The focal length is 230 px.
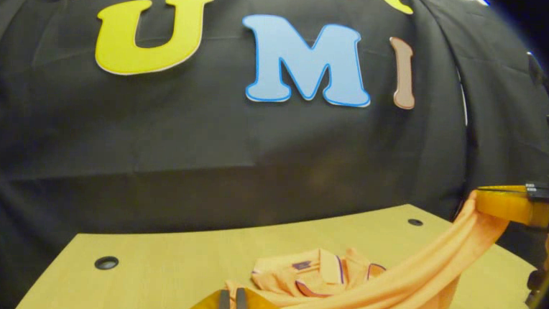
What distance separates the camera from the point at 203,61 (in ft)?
1.894

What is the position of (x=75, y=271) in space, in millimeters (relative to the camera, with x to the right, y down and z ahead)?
(-433, 284, 298)

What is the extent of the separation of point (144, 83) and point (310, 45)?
506 mm

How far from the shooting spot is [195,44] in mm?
553

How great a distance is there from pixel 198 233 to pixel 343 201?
0.483 m

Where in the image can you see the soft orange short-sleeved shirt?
[346,289]

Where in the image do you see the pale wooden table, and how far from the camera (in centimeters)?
(116,302), 25.1 centimeters

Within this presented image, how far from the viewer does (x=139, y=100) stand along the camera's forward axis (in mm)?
532

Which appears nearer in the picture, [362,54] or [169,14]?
[169,14]

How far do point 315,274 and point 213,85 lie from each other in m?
0.584

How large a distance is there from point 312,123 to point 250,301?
2.027 ft

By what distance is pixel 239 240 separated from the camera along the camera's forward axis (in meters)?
0.562

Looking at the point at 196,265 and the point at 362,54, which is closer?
the point at 196,265

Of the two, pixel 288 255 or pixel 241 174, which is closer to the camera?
pixel 288 255

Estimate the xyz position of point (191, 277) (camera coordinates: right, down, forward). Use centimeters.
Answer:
(-15.8, 27.8, 37.3)

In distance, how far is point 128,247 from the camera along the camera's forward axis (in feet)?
1.496

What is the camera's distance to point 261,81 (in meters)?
0.629

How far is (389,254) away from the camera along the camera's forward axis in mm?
478

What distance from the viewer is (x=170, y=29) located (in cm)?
53.0
